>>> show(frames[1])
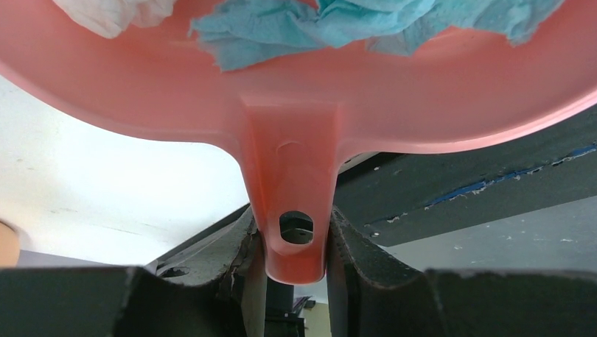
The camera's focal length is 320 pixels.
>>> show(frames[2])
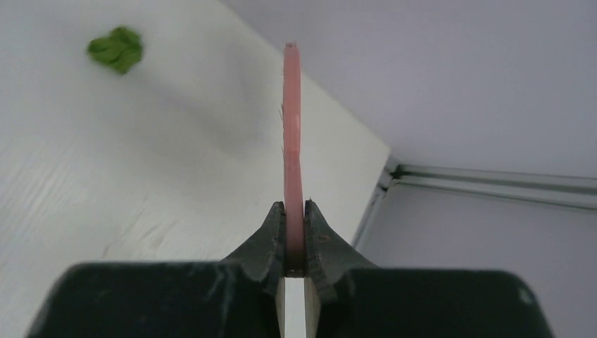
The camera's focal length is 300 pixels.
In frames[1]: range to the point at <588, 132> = 0.152 meters.
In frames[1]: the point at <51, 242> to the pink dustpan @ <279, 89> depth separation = 0.287 meters.
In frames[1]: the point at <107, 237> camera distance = 0.352 meters.
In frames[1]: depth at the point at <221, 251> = 0.088 meters.
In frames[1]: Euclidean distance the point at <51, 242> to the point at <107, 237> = 0.094 meters.
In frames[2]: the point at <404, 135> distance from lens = 0.424 meters.
